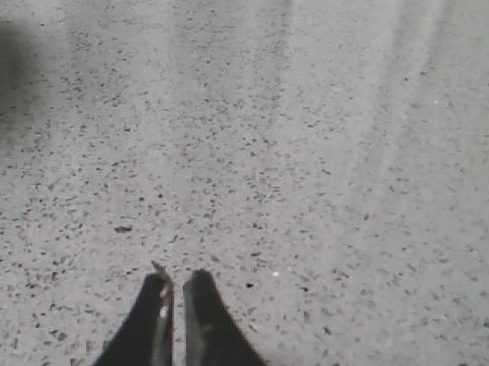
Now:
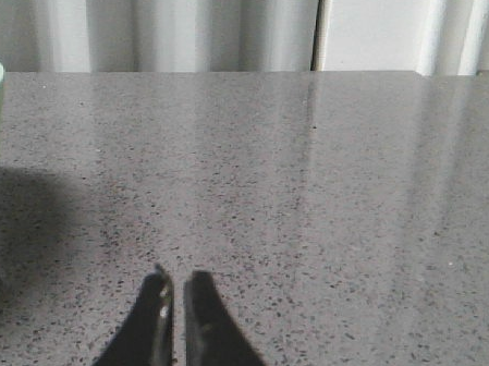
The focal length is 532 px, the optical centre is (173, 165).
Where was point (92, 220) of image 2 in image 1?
[51, 67]
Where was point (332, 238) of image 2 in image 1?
[313, 79]
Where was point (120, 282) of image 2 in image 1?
[83, 127]
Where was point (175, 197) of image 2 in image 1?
[144, 43]
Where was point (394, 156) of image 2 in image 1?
out of view
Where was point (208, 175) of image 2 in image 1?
[181, 21]
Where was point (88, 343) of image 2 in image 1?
[48, 185]
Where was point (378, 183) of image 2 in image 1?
[364, 26]
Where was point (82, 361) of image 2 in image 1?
[41, 202]
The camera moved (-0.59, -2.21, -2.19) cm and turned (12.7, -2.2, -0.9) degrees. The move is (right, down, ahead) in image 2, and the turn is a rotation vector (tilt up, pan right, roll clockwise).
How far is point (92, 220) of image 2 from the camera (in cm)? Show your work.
Same point in image 1: (51, 67)
Lens distortion: small
Corrected for the turn = (51, 67) rotated by (-12.7, 2.2, 0.9) degrees = (75, 185)
Disparity in y = 185 - 220 = -35 px
Pixels from centre = 185 - 165 = 20 px
Depth = (focal length * move down - pixels from centre * move ahead) / disparity = (532 * (-2.21) - 20 * (-2.19)) / (-35) = (-1175.72 - (-43.8)) / (-35) = -1131.92 / (-35) = 32.3 cm
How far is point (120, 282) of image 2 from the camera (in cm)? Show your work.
Same point in image 1: (83, 127)
Lens distortion: small
Corrected for the turn = (83, 127) rotated by (-12.7, 2.2, 0.9) degrees = (103, 244)
Disparity in y = 244 - 282 = -38 px
Pixels from centre = 244 - 165 = 79 px
Depth = (focal length * move down - pixels from centre * move ahead) / disparity = (532 * (-2.21) - 79 * (-2.19)) / (-38) = (-1175.72 - (-173.01)) / (-38) = -1002.71 / (-38) = 26.4 cm
